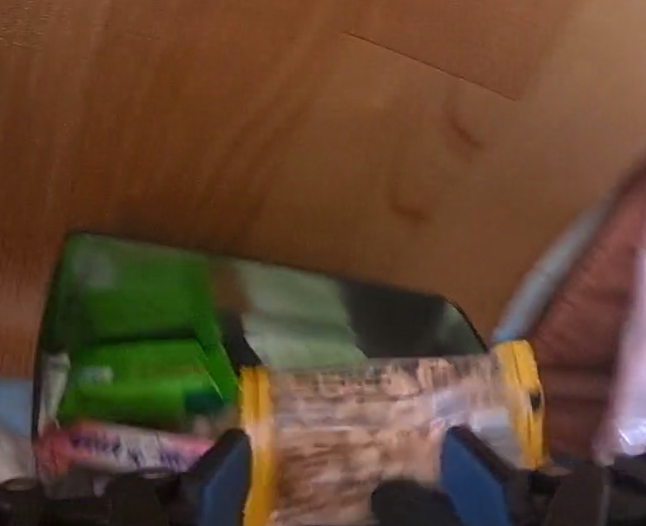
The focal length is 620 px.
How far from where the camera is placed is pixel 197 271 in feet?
0.896

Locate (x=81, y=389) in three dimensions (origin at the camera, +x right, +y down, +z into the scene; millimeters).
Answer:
(-79, 40, 187)

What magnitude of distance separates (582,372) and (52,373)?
347 mm

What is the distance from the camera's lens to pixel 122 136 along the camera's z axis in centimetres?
24.9

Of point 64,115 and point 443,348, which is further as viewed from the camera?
point 443,348

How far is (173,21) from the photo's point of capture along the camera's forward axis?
0.727 ft

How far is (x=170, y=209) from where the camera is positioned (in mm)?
278

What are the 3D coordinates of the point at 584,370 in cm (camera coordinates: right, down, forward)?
(18.2, 7.4, 39.9)

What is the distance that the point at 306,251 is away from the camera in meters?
0.312

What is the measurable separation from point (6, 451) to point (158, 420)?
9.7 cm

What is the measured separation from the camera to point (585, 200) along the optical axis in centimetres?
31.9

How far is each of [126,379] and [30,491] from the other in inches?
4.45

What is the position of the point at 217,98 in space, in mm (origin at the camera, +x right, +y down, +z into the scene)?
(-44, -68, 247)

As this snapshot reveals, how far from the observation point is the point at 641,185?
322 mm

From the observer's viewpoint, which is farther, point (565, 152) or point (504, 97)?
point (565, 152)

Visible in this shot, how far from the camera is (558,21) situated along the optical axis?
0.790 feet

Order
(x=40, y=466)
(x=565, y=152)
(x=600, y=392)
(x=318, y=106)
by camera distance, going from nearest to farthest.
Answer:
1. (x=40, y=466)
2. (x=318, y=106)
3. (x=565, y=152)
4. (x=600, y=392)

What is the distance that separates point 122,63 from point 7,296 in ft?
0.430

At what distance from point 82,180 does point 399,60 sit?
0.147m

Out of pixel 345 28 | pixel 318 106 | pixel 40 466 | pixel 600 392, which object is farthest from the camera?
pixel 600 392

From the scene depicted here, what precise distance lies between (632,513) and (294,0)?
0.684ft

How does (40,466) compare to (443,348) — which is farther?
(443,348)

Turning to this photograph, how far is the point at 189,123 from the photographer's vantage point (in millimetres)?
252
